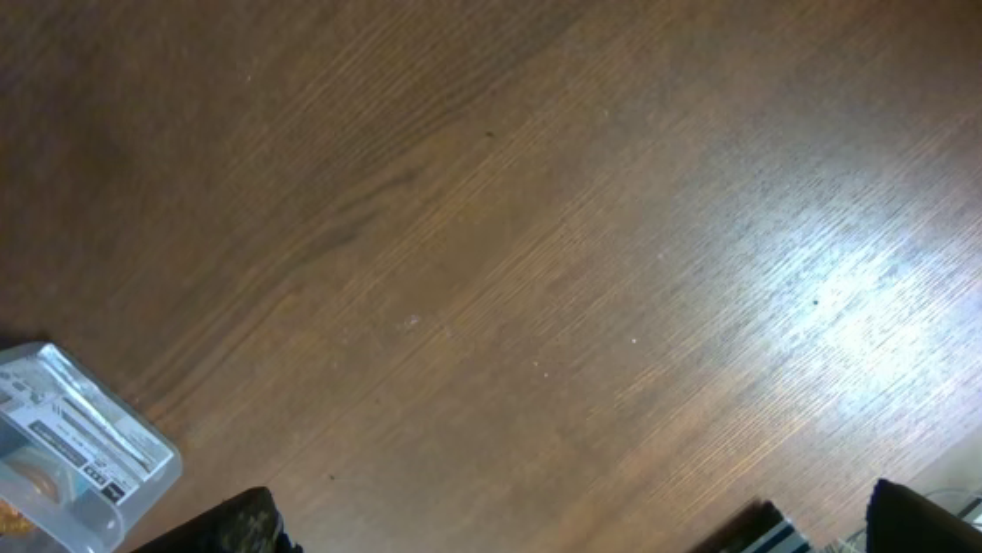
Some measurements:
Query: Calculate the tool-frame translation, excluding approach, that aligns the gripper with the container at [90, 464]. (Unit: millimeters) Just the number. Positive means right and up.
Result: [-240, -120]
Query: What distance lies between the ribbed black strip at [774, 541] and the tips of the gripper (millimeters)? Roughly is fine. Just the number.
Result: 357
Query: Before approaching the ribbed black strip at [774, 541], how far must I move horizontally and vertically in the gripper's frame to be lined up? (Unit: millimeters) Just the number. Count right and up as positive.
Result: [152, -236]
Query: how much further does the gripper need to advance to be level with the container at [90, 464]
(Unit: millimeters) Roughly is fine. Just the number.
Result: 158
